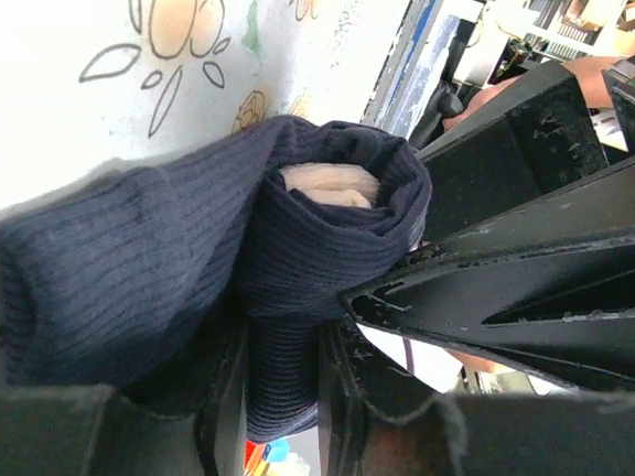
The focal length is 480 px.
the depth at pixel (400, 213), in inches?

Depth: 4.3 in.

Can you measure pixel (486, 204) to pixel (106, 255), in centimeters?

13.3 cm

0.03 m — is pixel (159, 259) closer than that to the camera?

no

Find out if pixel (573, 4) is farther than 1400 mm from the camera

yes

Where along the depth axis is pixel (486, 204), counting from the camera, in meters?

I'd say 0.163 m.

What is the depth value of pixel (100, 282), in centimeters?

Somewhere near 6.2 cm.

